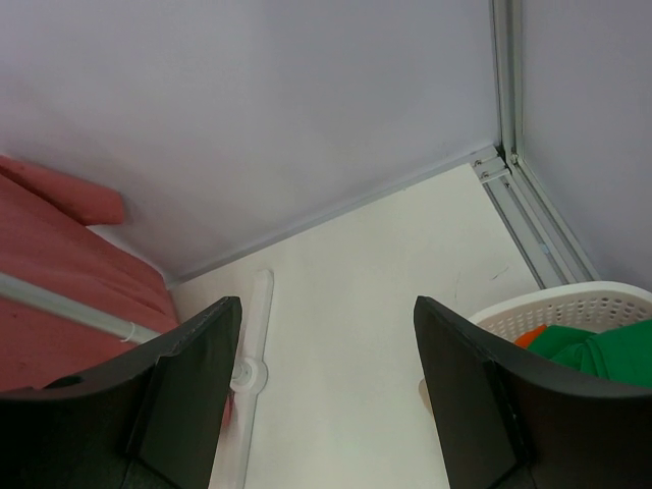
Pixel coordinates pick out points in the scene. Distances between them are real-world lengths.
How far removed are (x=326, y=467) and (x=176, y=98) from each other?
53.1 cm

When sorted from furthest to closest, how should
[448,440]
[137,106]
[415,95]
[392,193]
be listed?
[392,193]
[415,95]
[137,106]
[448,440]

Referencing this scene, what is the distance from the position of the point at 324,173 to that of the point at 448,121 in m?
0.22

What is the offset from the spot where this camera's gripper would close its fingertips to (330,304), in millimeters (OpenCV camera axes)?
(3, 71, 507)

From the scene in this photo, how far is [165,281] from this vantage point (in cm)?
84.3

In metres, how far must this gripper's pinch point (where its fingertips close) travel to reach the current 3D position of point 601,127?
0.42

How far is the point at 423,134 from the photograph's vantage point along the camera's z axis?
646mm

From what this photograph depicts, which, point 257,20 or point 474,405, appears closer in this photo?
point 474,405

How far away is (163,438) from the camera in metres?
0.08

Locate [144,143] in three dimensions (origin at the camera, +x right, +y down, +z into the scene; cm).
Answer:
(-26.5, -15.1, 56.5)

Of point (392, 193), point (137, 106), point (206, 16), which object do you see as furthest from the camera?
point (392, 193)

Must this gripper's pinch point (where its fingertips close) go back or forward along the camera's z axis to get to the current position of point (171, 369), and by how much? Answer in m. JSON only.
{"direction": "back", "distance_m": 0.064}

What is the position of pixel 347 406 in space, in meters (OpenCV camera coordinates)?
(0.025, 0.225, 0.566)

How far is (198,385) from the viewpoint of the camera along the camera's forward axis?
101 mm

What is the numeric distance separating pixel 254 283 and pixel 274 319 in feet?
0.26

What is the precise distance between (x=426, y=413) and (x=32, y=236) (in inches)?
21.20

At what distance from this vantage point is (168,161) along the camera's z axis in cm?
59.9

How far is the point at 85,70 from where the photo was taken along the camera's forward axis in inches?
18.51

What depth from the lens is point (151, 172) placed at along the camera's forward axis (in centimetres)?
60.9

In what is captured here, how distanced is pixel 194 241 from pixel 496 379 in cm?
74.8

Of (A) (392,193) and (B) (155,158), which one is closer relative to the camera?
(B) (155,158)

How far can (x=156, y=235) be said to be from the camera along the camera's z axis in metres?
0.73

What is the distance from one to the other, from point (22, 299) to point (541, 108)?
0.63 m

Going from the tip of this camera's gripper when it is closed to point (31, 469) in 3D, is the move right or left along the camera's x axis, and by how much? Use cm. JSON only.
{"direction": "left", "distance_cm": 3.6}

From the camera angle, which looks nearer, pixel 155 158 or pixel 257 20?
pixel 257 20

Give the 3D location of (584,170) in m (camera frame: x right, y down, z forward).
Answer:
(0.315, -0.097, 0.489)

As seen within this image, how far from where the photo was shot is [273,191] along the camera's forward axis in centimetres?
68.9
